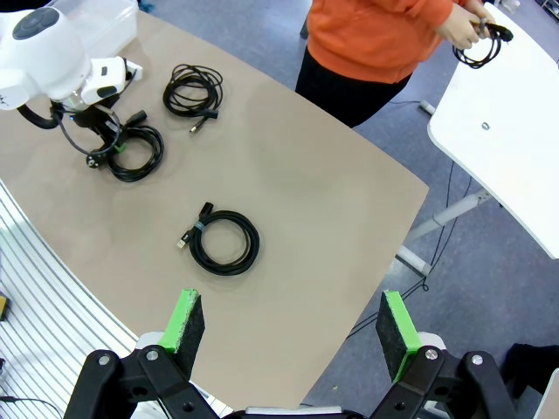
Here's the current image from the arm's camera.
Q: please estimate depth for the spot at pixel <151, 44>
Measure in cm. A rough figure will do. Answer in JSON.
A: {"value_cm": 69}
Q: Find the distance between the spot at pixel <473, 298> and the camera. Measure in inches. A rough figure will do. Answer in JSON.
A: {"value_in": 60}
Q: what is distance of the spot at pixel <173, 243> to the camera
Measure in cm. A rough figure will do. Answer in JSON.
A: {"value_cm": 55}
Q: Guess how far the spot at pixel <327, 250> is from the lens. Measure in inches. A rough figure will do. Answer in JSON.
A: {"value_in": 23}
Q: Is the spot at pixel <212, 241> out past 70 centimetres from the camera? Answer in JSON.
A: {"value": false}
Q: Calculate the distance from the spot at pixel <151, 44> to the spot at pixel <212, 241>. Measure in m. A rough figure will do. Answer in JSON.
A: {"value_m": 0.55}
